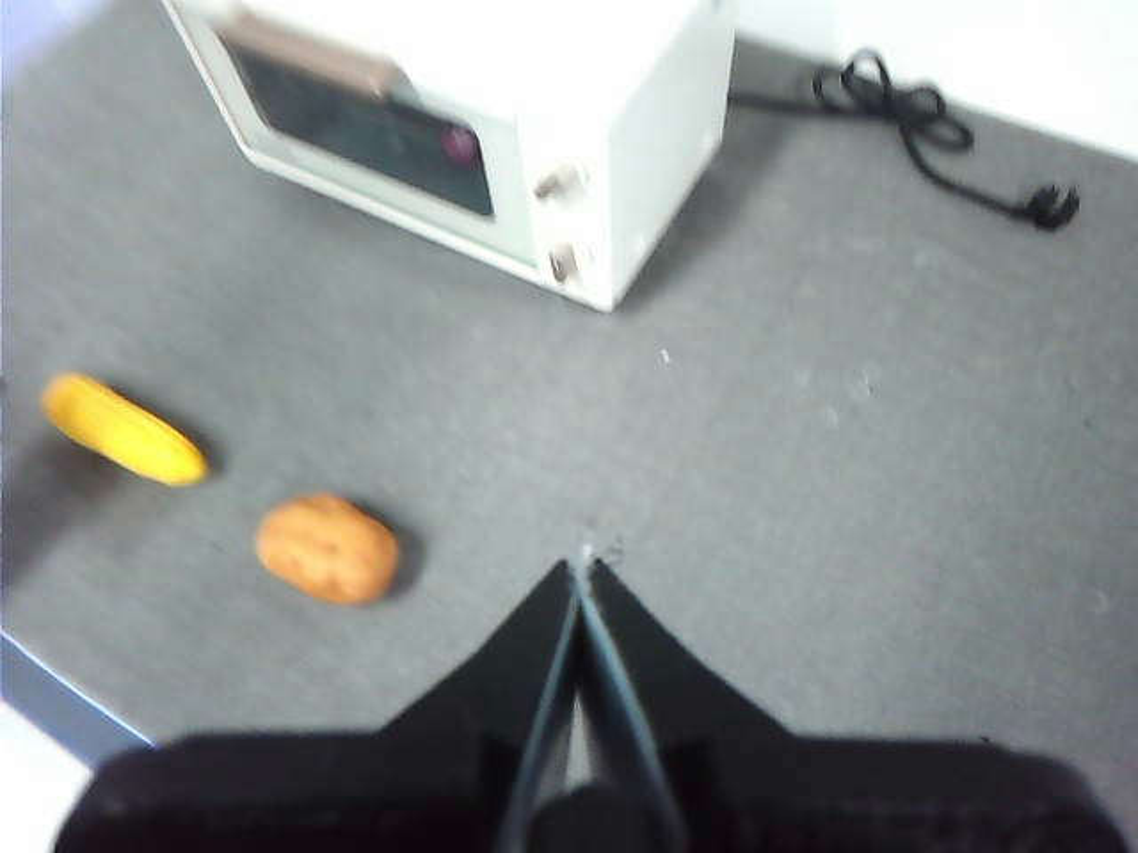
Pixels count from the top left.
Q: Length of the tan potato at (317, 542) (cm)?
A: Somewhere around 9.1 centimetres.
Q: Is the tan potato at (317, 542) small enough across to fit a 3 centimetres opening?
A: No
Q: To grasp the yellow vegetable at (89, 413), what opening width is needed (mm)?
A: 40 millimetres, roughly.
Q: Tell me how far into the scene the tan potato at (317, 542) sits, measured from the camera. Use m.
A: Roughly 0.498 metres.
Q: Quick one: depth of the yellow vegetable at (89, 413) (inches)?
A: It's about 22.5 inches away.
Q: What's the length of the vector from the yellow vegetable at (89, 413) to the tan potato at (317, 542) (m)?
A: Best guess: 0.215 metres.
